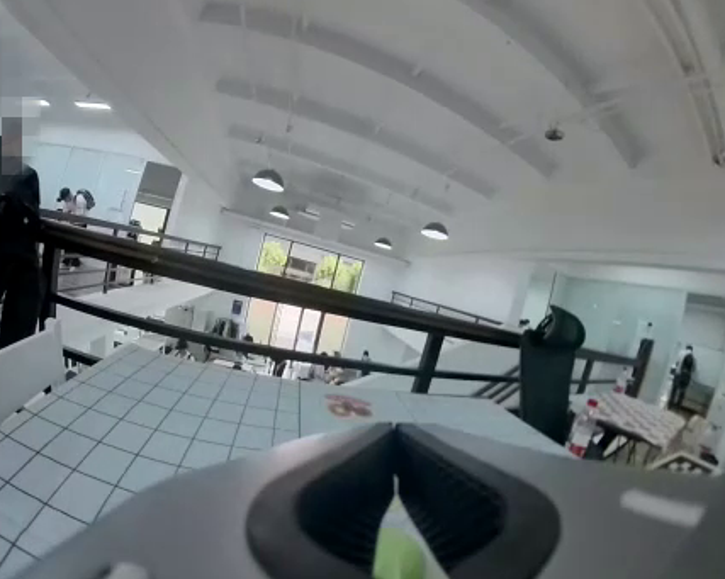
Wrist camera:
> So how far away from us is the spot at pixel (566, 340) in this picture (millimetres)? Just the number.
889
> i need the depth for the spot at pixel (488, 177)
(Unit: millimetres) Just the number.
3989
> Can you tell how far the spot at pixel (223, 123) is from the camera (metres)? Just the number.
4.013
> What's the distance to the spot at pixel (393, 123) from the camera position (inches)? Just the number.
137.9
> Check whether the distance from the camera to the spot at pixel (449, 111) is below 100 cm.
no
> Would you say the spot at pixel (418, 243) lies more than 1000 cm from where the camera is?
no
